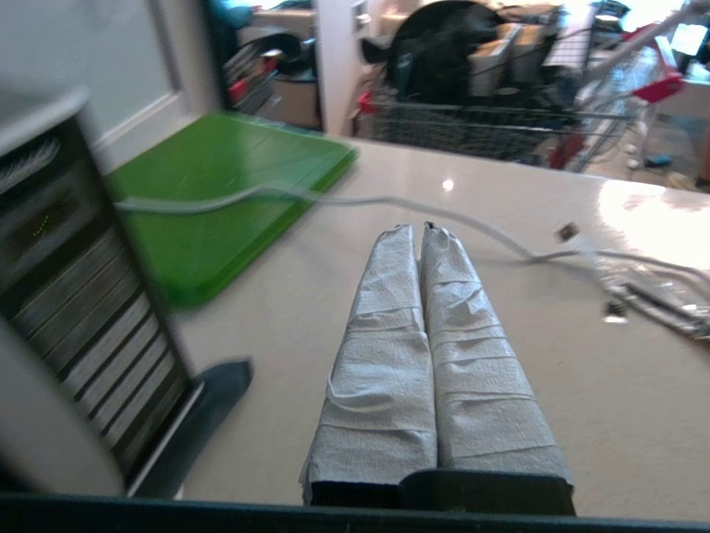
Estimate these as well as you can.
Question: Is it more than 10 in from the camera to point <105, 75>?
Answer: Yes

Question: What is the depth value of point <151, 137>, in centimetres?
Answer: I'd estimate 79.5 cm.

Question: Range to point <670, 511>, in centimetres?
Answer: 35.4 cm.

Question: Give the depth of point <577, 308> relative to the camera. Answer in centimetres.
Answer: Point <577, 308> sits about 53.6 cm away.

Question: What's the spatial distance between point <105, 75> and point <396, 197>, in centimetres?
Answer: Close to 44.8 cm.

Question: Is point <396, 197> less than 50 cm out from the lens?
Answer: No

